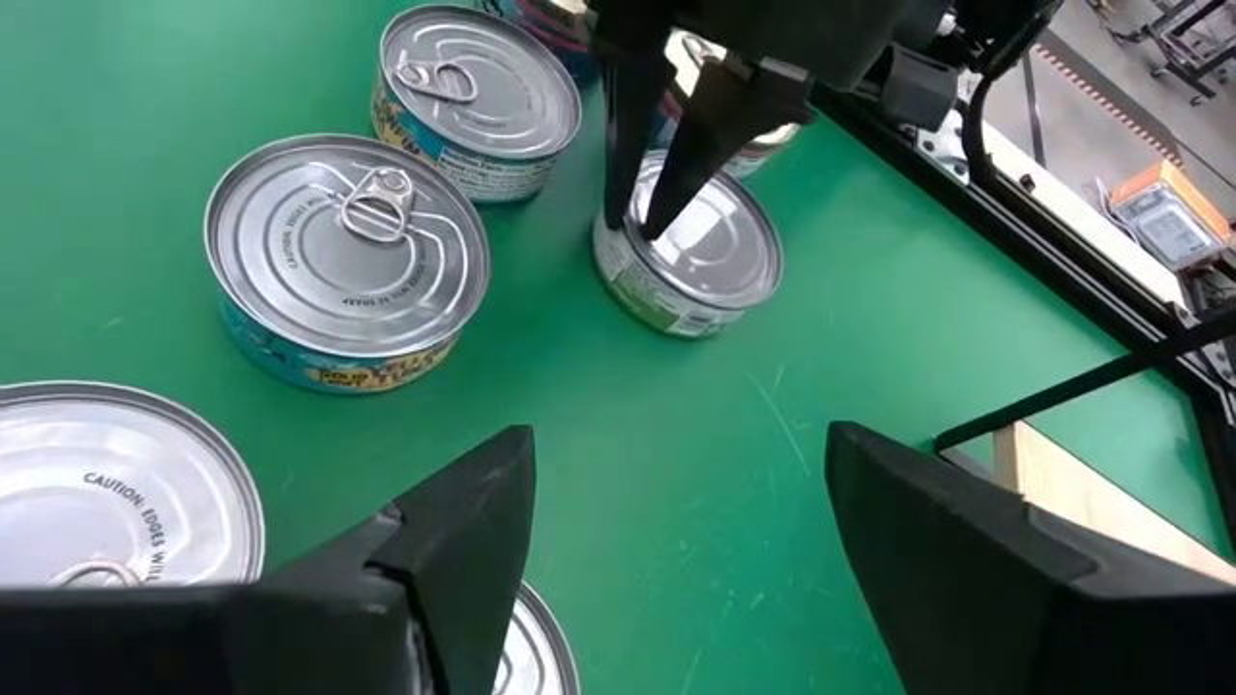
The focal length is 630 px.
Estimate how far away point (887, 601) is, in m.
0.087
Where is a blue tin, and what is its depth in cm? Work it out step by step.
Location: (348, 244)
Opposite edges: (209, 264), (489, 264)
Apparent span = 489 − 209 = 280 px
Real span ≈ 8.4 cm
Depth = focal length × real span / apparent span = 630 × 8.4 / 280 = 18.9 cm
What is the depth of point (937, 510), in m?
0.075
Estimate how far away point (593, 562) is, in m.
0.223
